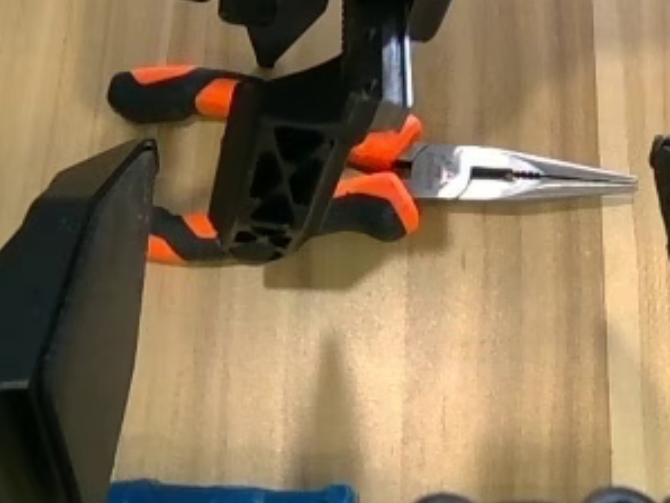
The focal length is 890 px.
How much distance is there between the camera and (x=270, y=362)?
0.27 metres

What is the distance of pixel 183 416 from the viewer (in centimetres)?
27.5

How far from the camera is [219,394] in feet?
0.90

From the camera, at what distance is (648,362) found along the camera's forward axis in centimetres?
25.2

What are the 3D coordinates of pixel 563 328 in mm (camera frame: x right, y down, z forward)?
(66, 22, 257)

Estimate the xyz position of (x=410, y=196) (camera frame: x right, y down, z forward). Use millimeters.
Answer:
(23, -17, 270)

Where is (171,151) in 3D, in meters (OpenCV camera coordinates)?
(-0.053, -0.033, 0.291)

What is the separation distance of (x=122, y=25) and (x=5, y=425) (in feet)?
0.78

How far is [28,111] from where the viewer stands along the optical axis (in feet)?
0.97

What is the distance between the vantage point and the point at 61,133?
293mm

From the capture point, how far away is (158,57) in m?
0.29

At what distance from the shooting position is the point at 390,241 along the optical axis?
273 millimetres

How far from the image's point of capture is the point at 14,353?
0.276ft
